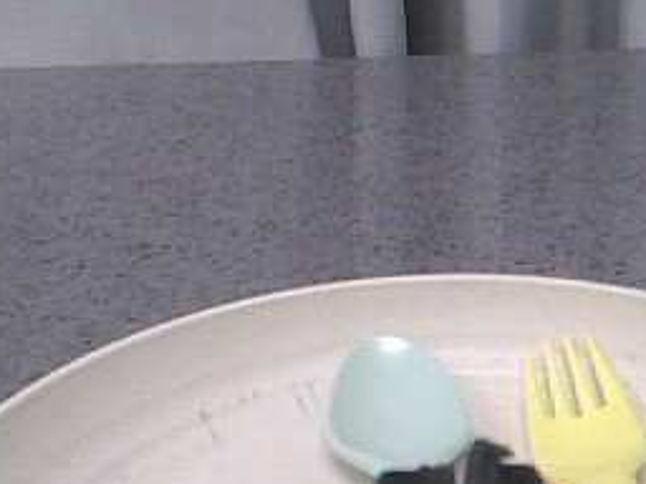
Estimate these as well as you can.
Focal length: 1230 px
The actual distance between point (425,316) and point (493,409) is close to 3.1 centimeters.
The straight-line distance between point (574,429) and point (637,417) is 1.5 centimeters.
Seen from the camera, point (129,225) lies at a depth of 43.9 centimeters.
The 3D distance between point (566,215) and point (129,225) comes to 15.1 centimeters.
In camera coordinates, point (574,429) has a depth of 27.8 centimeters.
Of point (637,417) and point (619,66), the lower depth value goes to point (637,417).
